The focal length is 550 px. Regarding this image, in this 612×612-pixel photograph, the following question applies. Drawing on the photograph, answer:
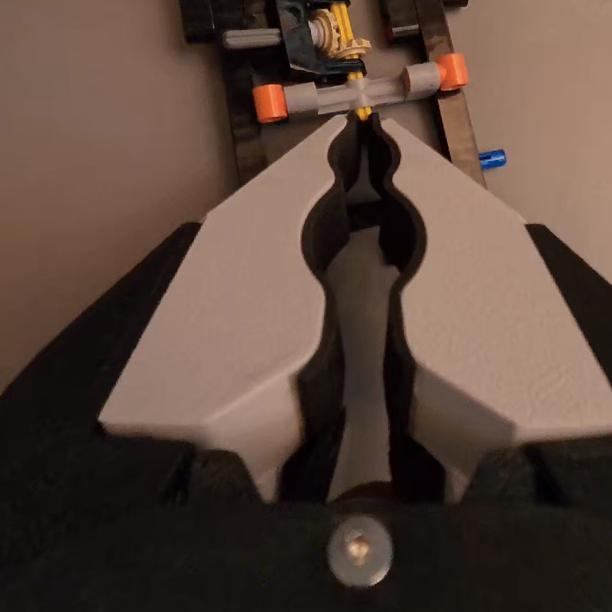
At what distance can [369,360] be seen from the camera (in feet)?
0.514

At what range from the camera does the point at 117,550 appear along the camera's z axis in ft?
0.191

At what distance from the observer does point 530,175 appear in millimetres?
146

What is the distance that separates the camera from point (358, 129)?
4.73 inches

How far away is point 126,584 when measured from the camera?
0.185 ft

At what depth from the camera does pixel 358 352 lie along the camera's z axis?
157mm

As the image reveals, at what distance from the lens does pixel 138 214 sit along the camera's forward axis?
6.13 inches

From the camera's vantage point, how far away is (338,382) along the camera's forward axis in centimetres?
7.9
